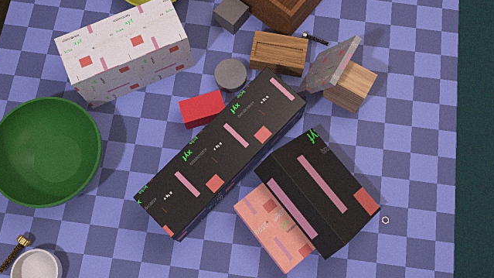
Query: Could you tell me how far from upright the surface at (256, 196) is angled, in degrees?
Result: roughly 90 degrees
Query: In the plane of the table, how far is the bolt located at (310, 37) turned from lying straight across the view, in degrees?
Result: roughly 22 degrees
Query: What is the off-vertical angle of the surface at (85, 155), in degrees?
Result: roughly 59 degrees
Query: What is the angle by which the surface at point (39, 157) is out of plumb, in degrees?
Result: roughly 90 degrees
